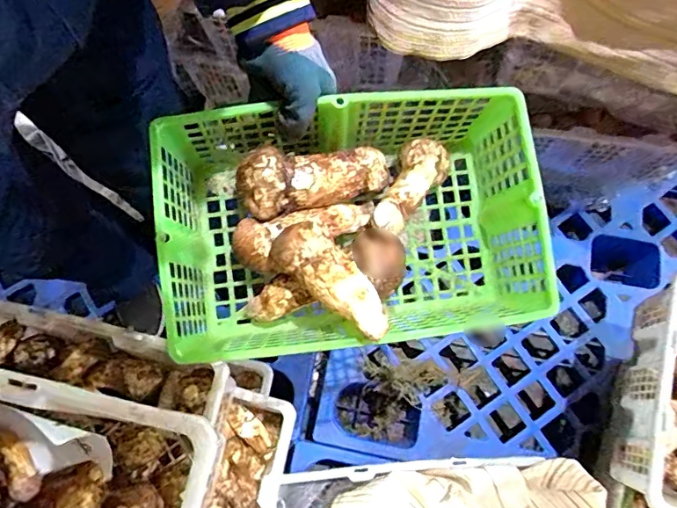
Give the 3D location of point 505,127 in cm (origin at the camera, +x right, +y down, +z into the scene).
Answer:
(16.4, -12.4, 48.1)

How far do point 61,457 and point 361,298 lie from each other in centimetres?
30.6

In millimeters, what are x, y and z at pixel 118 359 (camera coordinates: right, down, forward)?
(-269, 128, 597)

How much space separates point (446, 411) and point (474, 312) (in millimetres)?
567

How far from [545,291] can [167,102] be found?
1.513 ft

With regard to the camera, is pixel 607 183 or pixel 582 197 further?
pixel 582 197

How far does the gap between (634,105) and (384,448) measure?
28.67 inches

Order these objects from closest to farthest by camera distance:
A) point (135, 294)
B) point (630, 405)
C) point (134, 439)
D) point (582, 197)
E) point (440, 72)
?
point (134, 439) → point (440, 72) → point (630, 405) → point (135, 294) → point (582, 197)

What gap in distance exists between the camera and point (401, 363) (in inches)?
39.74

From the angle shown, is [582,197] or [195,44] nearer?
[195,44]

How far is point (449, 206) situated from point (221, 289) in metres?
0.263

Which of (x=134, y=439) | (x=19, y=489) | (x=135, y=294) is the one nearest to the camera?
(x=19, y=489)

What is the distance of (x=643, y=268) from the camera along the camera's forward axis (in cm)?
109.3

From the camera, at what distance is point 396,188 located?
47.7 centimetres

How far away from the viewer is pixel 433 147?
19.29 inches

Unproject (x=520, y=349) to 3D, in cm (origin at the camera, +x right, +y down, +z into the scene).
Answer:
(37.7, 19.7, 100.9)

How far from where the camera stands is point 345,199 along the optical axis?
19.41 inches

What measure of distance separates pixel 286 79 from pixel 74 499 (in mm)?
378

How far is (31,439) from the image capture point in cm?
43.3

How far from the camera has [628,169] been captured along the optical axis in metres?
0.924

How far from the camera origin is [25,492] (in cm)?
40.7

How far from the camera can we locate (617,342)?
995 millimetres

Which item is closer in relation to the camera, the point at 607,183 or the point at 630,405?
the point at 630,405
